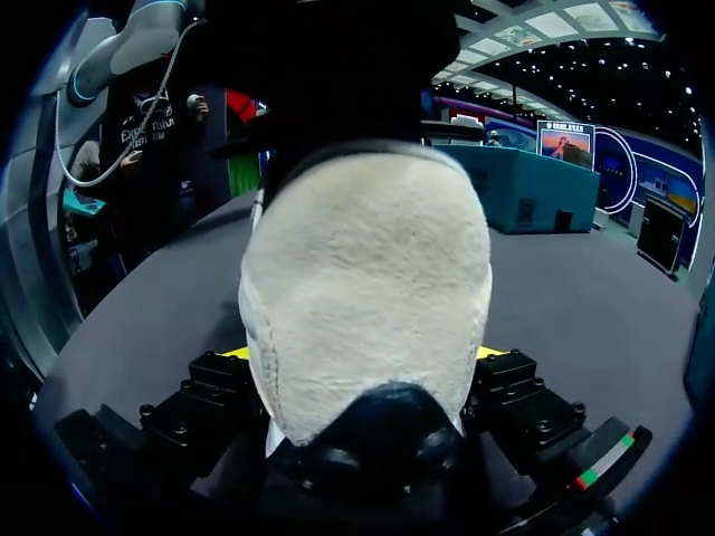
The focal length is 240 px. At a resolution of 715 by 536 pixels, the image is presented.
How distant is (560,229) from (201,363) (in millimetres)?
525

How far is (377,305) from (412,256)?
0.01 meters

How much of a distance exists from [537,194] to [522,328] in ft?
0.91

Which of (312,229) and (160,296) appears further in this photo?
(160,296)

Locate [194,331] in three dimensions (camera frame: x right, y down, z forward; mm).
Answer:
(-138, 61, 153)

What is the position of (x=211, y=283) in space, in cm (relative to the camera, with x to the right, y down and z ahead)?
(-16.4, 2.9, 22.1)

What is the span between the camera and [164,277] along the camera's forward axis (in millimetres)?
229

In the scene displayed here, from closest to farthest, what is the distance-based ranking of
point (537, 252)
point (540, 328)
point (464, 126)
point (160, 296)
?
point (464, 126), point (540, 328), point (160, 296), point (537, 252)

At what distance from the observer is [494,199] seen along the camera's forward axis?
360 mm

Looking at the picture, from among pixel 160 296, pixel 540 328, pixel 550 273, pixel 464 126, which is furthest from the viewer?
pixel 550 273

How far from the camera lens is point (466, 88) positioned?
15.184 feet

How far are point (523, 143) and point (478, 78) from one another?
212.7 centimetres

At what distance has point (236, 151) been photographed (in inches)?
3.79

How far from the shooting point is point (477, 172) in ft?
1.32

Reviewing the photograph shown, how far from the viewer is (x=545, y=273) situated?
0.22 metres

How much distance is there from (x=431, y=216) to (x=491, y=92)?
7.26 metres

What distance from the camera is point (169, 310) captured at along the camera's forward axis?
172 mm

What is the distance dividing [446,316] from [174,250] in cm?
41.9

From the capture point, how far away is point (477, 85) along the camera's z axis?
4.51m

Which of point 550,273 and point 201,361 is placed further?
point 550,273

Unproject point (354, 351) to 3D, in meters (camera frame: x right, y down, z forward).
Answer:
(-0.002, 0.021, 0.051)

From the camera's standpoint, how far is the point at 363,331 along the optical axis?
0.167 feet

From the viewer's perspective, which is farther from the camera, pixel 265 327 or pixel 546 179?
pixel 546 179
